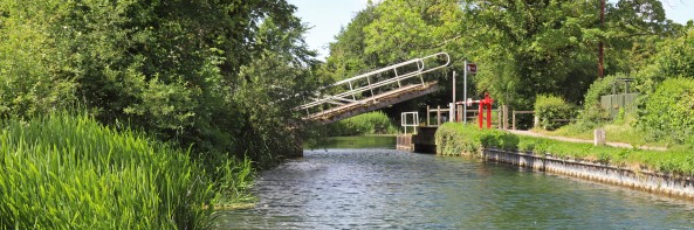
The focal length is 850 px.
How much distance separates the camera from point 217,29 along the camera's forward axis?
74.3 ft

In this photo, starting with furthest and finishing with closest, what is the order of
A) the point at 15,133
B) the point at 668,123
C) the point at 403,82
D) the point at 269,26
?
the point at 403,82, the point at 269,26, the point at 668,123, the point at 15,133

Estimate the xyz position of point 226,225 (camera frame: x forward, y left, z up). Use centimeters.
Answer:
(1483, 210, -194)

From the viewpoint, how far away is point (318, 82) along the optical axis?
34.7 metres

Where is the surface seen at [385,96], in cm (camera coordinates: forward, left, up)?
(4015, -183, 89)

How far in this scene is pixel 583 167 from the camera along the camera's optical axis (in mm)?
24125

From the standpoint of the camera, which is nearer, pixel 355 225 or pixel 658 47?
pixel 355 225

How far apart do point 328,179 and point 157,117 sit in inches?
345

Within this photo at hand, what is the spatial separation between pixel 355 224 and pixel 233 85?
14993 millimetres

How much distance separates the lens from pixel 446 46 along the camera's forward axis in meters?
40.7

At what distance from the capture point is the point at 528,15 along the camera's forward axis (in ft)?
126

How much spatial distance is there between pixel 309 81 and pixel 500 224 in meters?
18.8

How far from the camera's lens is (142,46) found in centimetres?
1861

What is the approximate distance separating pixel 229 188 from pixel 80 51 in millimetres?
4077

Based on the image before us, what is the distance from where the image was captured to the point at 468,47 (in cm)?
4140

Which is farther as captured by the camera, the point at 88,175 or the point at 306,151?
the point at 306,151

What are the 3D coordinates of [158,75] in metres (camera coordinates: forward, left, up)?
(17.65, 3.91, 0.83)

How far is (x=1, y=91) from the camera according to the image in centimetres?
1397

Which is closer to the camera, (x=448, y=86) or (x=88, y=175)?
(x=88, y=175)

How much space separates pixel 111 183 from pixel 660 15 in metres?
35.3

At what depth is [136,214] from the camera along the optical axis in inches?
355

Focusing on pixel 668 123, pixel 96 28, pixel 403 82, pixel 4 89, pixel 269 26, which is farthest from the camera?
pixel 403 82

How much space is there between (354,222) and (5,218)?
8.25 m
